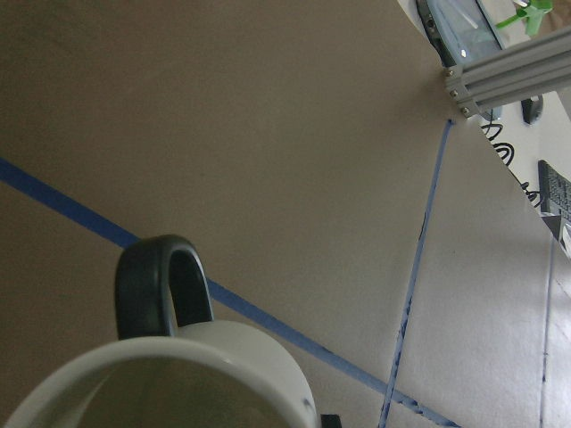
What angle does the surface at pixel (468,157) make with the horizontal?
0 deg
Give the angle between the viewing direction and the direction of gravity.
42 deg
